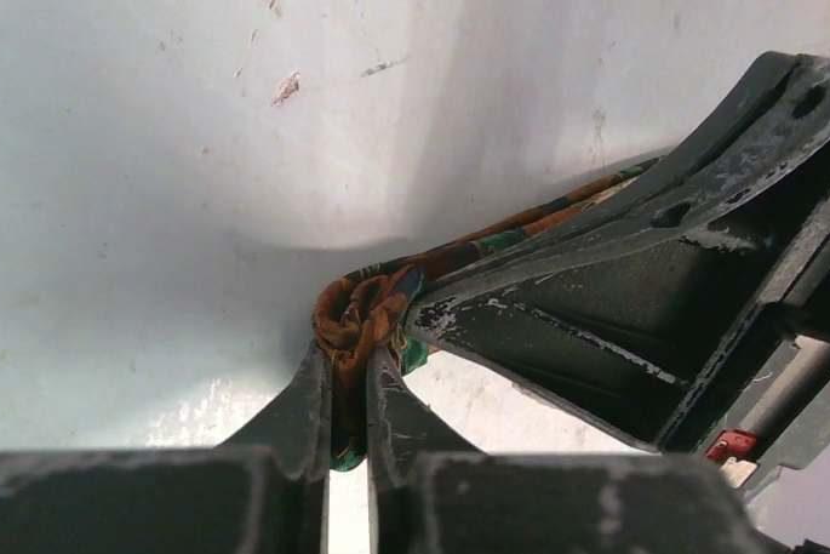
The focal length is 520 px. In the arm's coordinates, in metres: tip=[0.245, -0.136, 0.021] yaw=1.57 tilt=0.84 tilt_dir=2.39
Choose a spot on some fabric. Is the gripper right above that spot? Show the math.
Fabric: pixel (364, 302)
Spot straight below the gripper: (322, 336)
Gap right in the picture ≈ 0.007 m
Gap up in the picture ≈ 0.013 m
Picture right, in the arm's axes = (cos(yaw), sin(yaw)) = (cos(1.57), sin(1.57)) = (0.001, 1.000)
Picture up, in the arm's axes = (-sin(yaw), cos(yaw)) = (-1.000, 0.001)
Move = gap right * picture right + gap up * picture up = 0.007 * (0.001, 1.000) + 0.013 * (-1.000, 0.001) = (-0.013, 0.007) m
Target = tip + move = (0.245, -0.136) + (-0.013, 0.007) = (0.232, -0.129) m
Length of the move = sqrt((-0.013)^2 + 0.007^2) = 0.015 m
Lined up (within 0.02 m)? 0.015 < 0.02, so yes
